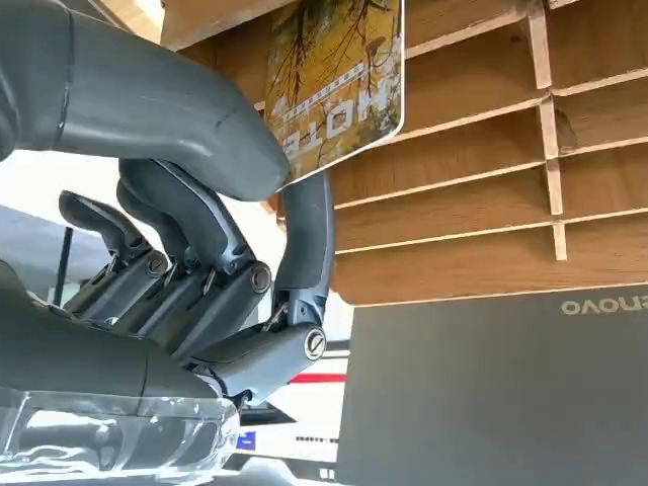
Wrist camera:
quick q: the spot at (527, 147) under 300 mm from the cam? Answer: yep
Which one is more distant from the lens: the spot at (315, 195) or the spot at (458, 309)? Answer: the spot at (458, 309)
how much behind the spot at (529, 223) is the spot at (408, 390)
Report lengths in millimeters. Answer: about 128 mm
